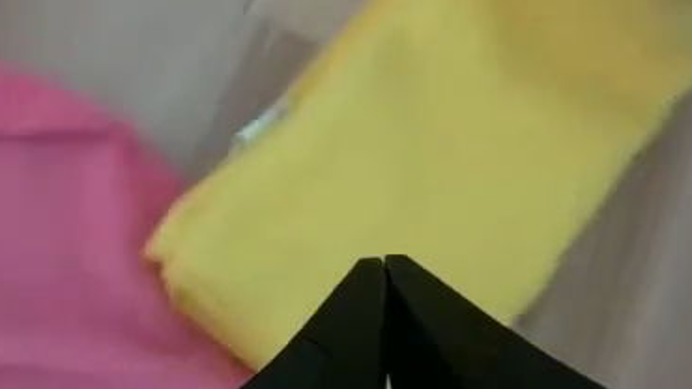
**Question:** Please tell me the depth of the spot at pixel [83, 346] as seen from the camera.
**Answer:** approximately 17.2 cm

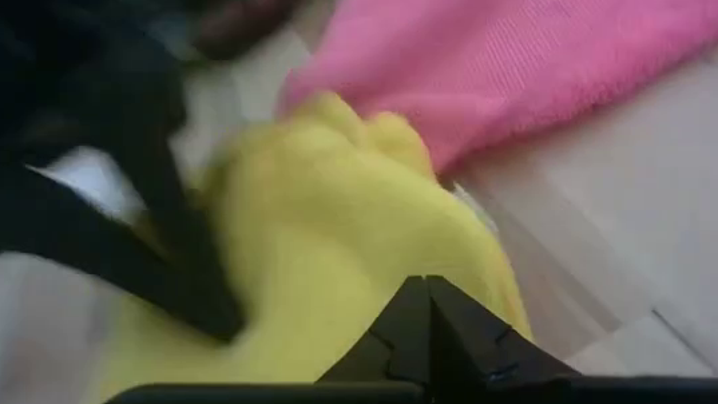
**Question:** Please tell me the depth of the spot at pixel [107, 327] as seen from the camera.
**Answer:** approximately 17.7 cm

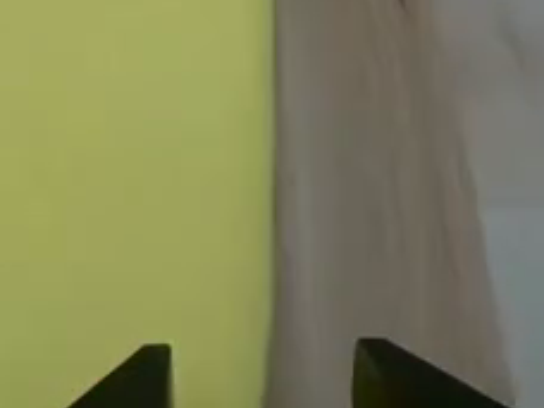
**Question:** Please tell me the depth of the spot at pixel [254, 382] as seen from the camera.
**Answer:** approximately 15.4 cm

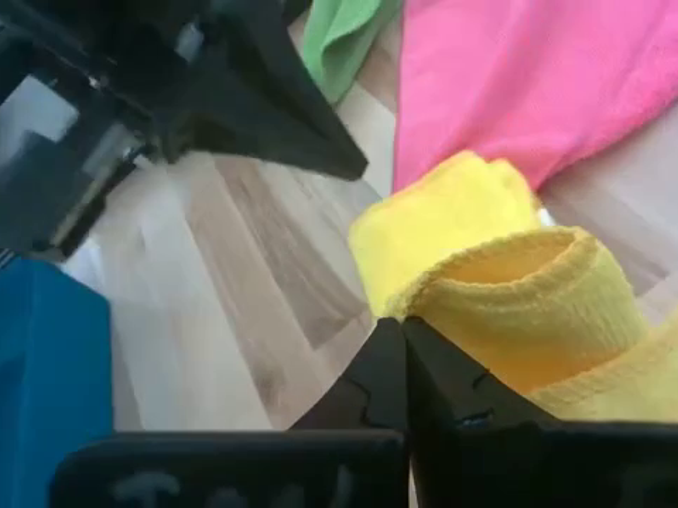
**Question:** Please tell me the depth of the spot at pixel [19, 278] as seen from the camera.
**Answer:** approximately 35.2 cm

